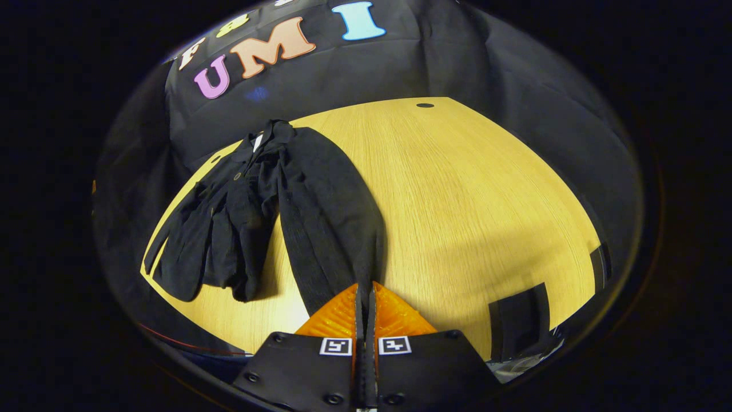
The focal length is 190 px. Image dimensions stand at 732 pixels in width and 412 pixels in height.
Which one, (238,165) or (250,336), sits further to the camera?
(238,165)

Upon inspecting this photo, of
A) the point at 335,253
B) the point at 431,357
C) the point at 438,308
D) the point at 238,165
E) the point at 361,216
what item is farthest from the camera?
the point at 238,165

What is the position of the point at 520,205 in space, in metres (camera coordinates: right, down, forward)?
(0.192, -0.025, 0.168)

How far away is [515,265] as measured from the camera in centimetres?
13.0

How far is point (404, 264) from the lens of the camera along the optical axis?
16.2cm

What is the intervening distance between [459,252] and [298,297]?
158mm

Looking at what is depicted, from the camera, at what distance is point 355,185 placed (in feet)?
0.75

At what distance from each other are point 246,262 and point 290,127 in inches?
15.75

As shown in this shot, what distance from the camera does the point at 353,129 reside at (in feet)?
1.34

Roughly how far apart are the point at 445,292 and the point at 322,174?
0.744 ft

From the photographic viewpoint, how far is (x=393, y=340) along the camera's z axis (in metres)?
0.07

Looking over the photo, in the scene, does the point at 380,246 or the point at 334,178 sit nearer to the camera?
the point at 380,246

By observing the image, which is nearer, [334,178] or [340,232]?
[340,232]

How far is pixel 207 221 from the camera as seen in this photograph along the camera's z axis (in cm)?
21.9

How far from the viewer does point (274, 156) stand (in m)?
0.32

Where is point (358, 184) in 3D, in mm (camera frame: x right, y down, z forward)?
(-4, -56, 229)

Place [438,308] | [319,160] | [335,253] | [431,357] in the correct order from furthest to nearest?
[319,160] → [335,253] → [438,308] → [431,357]

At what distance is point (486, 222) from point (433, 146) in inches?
7.47

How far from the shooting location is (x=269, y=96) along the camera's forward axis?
1.943 ft

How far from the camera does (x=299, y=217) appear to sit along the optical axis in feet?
0.69

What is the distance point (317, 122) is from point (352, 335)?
0.64m

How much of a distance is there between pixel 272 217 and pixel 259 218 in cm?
2.6

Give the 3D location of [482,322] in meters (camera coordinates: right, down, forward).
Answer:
(0.098, 0.090, 0.109)
